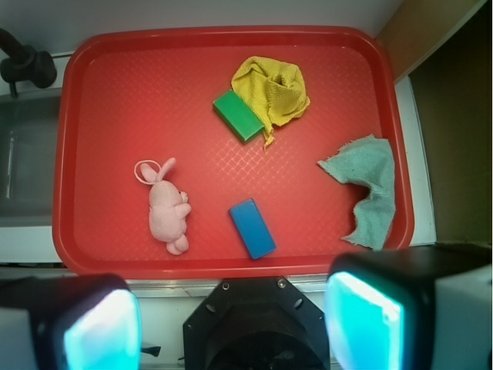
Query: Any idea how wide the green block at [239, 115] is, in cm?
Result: 3 cm
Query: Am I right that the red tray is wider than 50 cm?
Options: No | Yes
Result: No
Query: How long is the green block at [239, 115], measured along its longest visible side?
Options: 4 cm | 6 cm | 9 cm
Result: 6 cm
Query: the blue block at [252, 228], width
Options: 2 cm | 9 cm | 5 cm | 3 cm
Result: 3 cm
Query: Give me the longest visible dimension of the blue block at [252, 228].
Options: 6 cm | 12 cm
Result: 6 cm
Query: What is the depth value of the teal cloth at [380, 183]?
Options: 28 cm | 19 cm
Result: 28 cm
